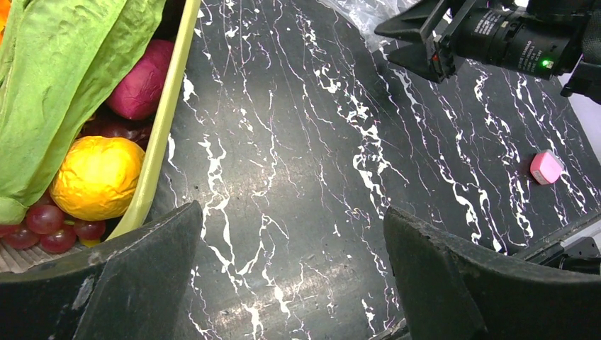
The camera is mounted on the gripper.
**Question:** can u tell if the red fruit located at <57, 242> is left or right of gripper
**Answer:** left

